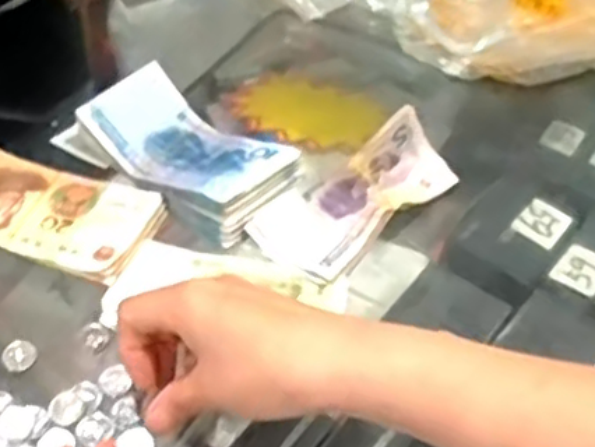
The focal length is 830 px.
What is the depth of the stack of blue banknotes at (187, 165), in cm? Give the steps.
Opposite edges: (80, 105), (241, 240)
True span: about 13.5 cm
Apparent span = sqrt((241 - 80)^2 + (240 - 105)^2) = 210 px
Depth = focal length * true span / apparent span = 830 * 13.5 / 210 = 53.4 cm
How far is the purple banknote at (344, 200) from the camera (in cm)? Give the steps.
Opposite edges: (264, 256), (428, 138)
True span: about 12.4 cm
Apparent span = sqrt((428 - 264)^2 + (256 - 138)^2) = 202 px
Depth = focal length * true span / apparent span = 830 * 12.4 / 202 = 51.0 cm
